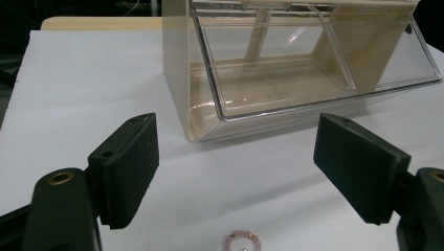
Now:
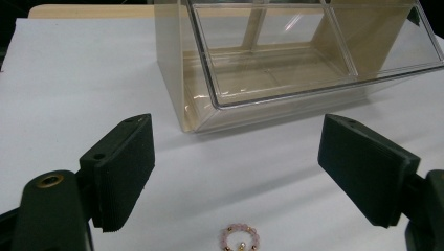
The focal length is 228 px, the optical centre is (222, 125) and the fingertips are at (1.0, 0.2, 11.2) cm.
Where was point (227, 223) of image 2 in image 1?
[230, 230]
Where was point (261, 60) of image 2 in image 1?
[263, 71]
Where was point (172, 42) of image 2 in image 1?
[179, 54]
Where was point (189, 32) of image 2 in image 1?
[195, 45]
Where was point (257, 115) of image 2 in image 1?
[259, 125]
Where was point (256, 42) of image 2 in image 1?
[258, 54]
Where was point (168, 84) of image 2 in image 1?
[174, 94]
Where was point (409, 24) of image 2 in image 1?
[405, 40]
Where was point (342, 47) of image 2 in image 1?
[340, 62]
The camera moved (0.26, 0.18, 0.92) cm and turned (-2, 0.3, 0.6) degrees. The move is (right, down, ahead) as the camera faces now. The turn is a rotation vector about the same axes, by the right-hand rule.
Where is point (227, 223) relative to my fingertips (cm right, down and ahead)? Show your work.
Match in image 1: (230, 230)
Lens distortion: small
Corrected for the turn = (230, 230) rotated by (2, -0.3, -0.6) degrees = (230, 220)
Disparity in x = 230 - 227 = 3 px, too small to triangulate
Depth by eye ~ 17.8 cm
Right of the camera = (x - centre x) * depth / focal length = (227 - 222) * 17.8 / 228 = 0.4 cm
Down from the camera = (y - centre y) * depth / focal length = (223 - 125) * 17.8 / 228 = 7.7 cm
Offset = (right, down, depth) - fingertips = (0.4, 7.7, 17.8) - (1.0, 0.2, 11.2) = (-0.6, 7.5, 6.6) cm
Would the fingertips close on that exact spot? no
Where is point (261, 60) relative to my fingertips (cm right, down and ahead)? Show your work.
Match in image 1: (263, 71)
Lens distortion: small
Corrected for the turn = (263, 71) rotated by (2, -0.3, -0.6) degrees = (262, 62)
Disparity in y = 62 - 60 = 2 px, too small to triangulate
Depth by eye ~ 32.8 cm
Right of the camera = (x - centre x) * depth / focal length = (261 - 222) * 32.8 / 228 = 5.6 cm
Down from the camera = (y - centre y) * depth / focal length = (60 - 125) * 32.8 / 228 = -9.4 cm
Offset = (right, down, depth) - fingertips = (5.6, -9.4, 32.8) - (1.0, 0.2, 11.2) = (4.6, -9.6, 21.6) cm
Would the fingertips close on that exact spot? no
